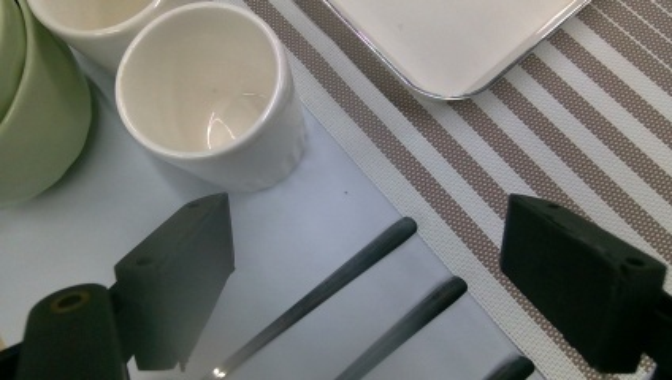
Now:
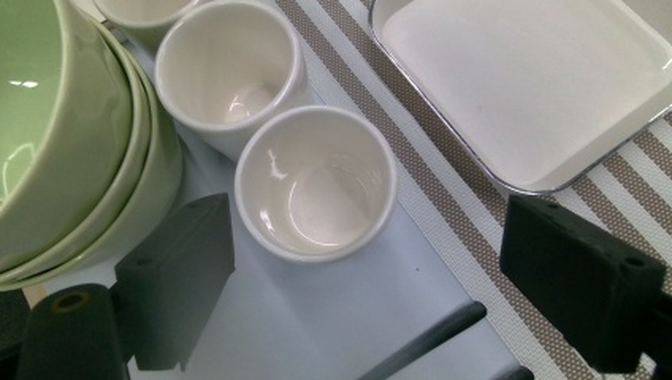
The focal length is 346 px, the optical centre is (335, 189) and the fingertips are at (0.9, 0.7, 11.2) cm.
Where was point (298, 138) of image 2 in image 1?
[194, 49]
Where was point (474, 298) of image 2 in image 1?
[405, 215]
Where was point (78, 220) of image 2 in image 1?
out of view
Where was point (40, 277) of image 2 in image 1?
out of view
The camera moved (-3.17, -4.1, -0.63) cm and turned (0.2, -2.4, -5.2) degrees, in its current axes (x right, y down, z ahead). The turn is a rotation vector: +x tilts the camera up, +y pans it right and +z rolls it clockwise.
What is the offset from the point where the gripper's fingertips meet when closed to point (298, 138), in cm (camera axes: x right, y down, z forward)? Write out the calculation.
In image 1: (194, 49)
Lens distortion: small
With the camera's turn undone = (194, 49) rotated by (-0.2, 2.4, 5.2) degrees = (224, 41)
Parallax in y = 41 - 138 = -97 px
Pixels from centre = 41 - 189 = -148 px
Depth = (focal length * move down - pixels from centre * move ahead) / parallax = (346 * (-4.1) - (-148) * (-0.63)) / (-97) = (-1418.6 - 93.24) / (-97) = -1511.84 / (-97) = 15.6 cm
Right of the camera = (x - centre x) * depth / focal length = (298 - 335) * 15.6 / 346 = -1.7 cm
Down from the camera = (y - centre y) * depth / focal length = (138 - 189) * 15.6 / 346 = -2.3 cm
Offset = (right, down, depth) - fingertips = (-1.7, -2.3, 15.6) - (0.9, 0.7, 11.2) = (-2.6, -3.0, 4.4) cm
Would the fingertips close on that exact spot? no
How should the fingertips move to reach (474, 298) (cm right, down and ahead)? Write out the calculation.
In image 1: (405, 215)
Lens distortion: small
With the camera's turn undone = (405, 215) rotated by (-0.2, 2.4, 5.2) degrees = (417, 223)
Parallax in y = 223 - 298 = -75 px
Pixels from centre = 223 - 189 = 34 px
Depth = (focal length * move down - pixels from centre * move ahead) / parallax = (346 * (-4.1) - 34 * (-0.63)) / (-75) = (-1418.6 - (-21.42)) / (-75) = -1397.18 / (-75) = 18.6 cm
Right of the camera = (x - centre x) * depth / focal length = (474 - 335) * 18.6 / 346 = 7.5 cm
Down from the camera = (y - centre y) * depth / focal length = (298 - 189) * 18.6 / 346 = 5.9 cm
Offset = (right, down, depth) - fingertips = (7.5, 5.9, 18.6) - (0.9, 0.7, 11.2) = (6.6, 5.2, 7.4) cm
Would the fingertips close on that exact spot? no
